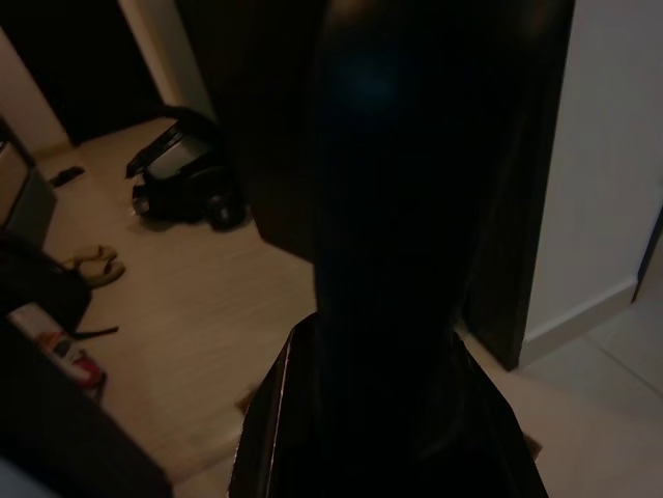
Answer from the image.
From the camera's viewpoint, the farther of point (x=532, y=265) and point (x=528, y=466) is point (x=532, y=265).
Relative to point (x=539, y=240), point (x=175, y=430) is further back by 216 mm.
From where the picture was taken, point (x=621, y=414) is about 768 mm away.
From where the picture was taken, point (x=211, y=436) is about 872 mm away.
The camera depth at point (x=524, y=460) is 66 mm.
Measured in 3D, the distance from point (x=532, y=265) to point (x=621, y=414) is 342 mm.
